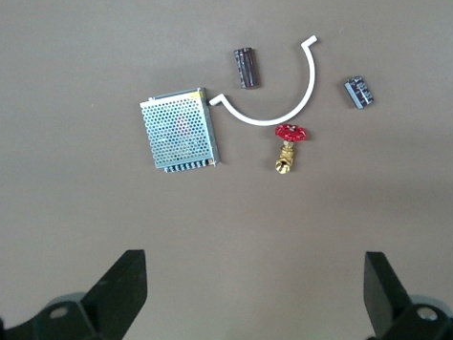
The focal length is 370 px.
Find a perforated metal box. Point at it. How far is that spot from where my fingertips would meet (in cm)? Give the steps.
Where the fingertips would meet: at (255, 272), depth ≈ 16.4 cm
Perforated metal box: at (176, 117), depth ≈ 58.8 cm
Ahead = object depth - fingertip depth = 58.8 - 16.4 = 42.4 cm
Right of the fingertips ≈ -15.2 cm
Down from the fingertips ≈ -8.5 cm
Distance = sqrt(ahead^2 + right^2 + down^2) = sqrt(42.4^2 + (-15.2)^2 + (-8.5)^2) = 45.8 cm
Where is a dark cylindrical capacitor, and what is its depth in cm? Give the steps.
Pixel: (244, 55)
Opposite edges: (243, 48), (251, 87)
Apparent span = sqrt((251 - 243)^2 + (87 - 48)^2) = 40 px
Physical span ≈ 6.3 cm
Distance from the camera = focal length * physical span / apparent span = 370 * 6.3 / 40 = 58.3 cm
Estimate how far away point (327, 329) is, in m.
0.67
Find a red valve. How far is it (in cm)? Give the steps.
Pixel: (292, 133)
Opposite edges: (275, 130), (306, 136)
Apparent span = sqrt((306 - 275)^2 + (136 - 130)^2) = 32 px
Physical span ≈ 5.0 cm
Distance from the camera = focal length * physical span / apparent span = 370 * 5.0 / 32 = 57.8 cm
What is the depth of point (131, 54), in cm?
61.5
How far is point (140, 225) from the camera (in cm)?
66.0
